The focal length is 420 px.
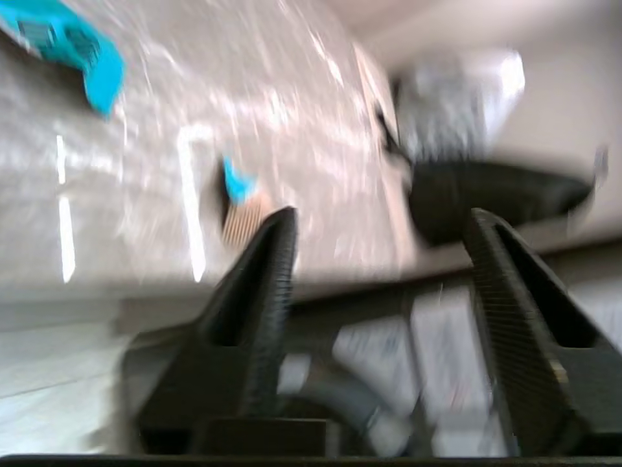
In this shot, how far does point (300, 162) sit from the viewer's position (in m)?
0.62

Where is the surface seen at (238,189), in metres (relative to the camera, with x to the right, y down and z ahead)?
(-0.081, -0.050, 0.481)

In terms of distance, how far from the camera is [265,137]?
56.4 centimetres

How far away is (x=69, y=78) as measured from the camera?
14.09 inches

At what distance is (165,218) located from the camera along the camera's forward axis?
0.39 meters

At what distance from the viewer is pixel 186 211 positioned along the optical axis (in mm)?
412

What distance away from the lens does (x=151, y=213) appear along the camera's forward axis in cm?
37.8

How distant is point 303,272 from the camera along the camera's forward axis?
0.53 meters

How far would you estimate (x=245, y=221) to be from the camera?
0.47 meters

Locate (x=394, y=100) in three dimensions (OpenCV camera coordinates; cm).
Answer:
(20.8, -32.8, 101.7)

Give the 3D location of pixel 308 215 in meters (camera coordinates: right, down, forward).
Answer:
(-0.003, -0.026, 0.593)

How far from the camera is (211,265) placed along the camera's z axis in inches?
16.30
